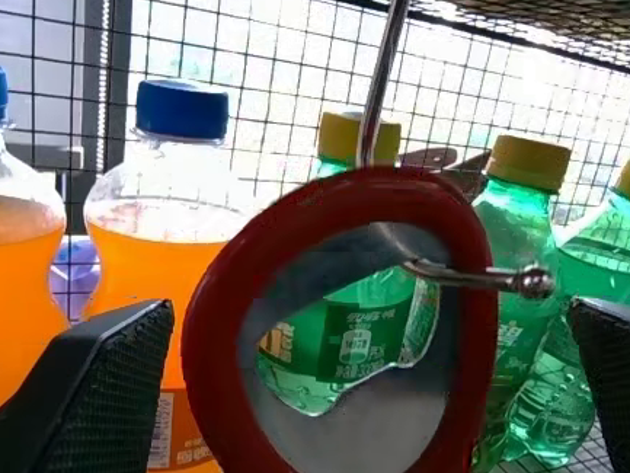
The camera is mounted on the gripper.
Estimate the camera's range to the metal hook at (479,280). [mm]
90 millimeters
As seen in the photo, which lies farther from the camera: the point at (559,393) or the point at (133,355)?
the point at (559,393)
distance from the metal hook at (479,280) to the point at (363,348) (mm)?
143 millimeters
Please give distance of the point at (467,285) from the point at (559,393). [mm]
229 millimeters
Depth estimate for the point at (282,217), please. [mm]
84 millimeters
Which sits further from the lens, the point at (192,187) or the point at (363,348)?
the point at (363,348)
